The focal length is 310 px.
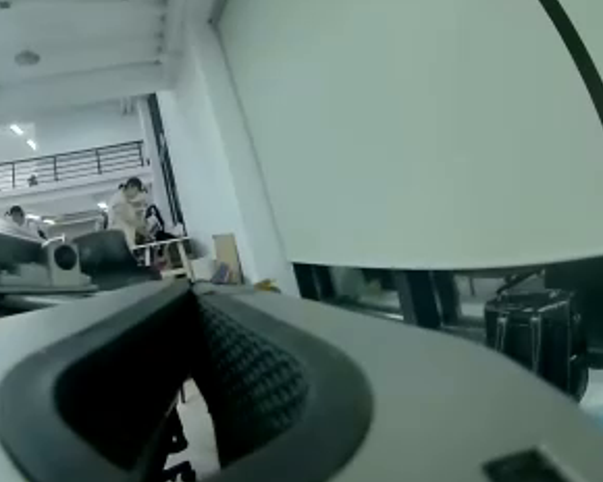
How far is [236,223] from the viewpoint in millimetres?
2095

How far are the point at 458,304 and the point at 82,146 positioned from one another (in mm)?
4446

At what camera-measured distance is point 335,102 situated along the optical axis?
3.978 ft

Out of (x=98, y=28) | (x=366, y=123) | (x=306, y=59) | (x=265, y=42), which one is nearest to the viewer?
(x=366, y=123)

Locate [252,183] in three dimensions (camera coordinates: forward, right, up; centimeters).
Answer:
(198.7, -29.9, 35.3)

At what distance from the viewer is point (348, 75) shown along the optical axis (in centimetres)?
109.4

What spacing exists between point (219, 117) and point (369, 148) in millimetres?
1163

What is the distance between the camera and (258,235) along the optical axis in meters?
2.019

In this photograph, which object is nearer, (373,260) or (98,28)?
(373,260)

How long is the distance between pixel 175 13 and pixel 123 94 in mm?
1105

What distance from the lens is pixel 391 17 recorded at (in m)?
0.833

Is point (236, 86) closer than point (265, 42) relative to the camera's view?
No

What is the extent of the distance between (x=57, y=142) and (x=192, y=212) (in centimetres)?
237.4

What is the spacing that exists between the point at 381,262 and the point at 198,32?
1922 millimetres

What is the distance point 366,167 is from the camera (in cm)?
121.2

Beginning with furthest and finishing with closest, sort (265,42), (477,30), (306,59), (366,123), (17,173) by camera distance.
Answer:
(17,173) → (265,42) → (306,59) → (366,123) → (477,30)

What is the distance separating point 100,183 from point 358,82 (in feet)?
13.299

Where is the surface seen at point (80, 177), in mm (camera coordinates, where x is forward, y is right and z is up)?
(3637, -3056, 715)

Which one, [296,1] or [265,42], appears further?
[265,42]

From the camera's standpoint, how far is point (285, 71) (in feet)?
4.594

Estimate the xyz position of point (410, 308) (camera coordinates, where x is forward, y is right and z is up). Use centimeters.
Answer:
(132.4, 42.2, -26.8)

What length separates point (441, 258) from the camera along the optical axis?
1067 mm

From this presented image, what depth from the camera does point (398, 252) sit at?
1228 millimetres
